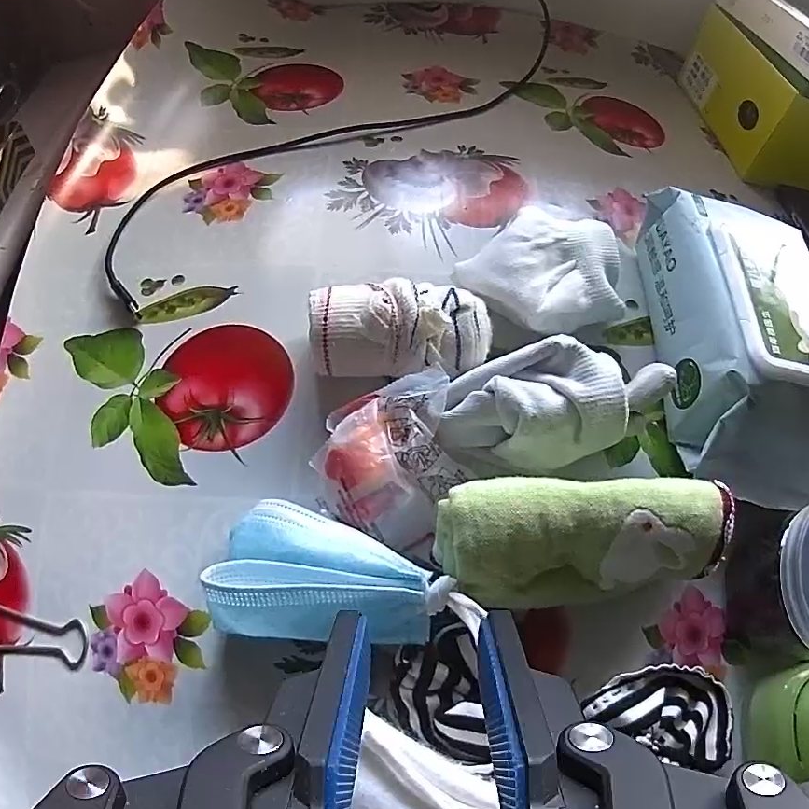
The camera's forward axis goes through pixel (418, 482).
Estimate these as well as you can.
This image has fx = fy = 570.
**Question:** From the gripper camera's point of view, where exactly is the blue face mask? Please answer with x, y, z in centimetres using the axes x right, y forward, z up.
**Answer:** (-3.5, 20.2, -3.4)

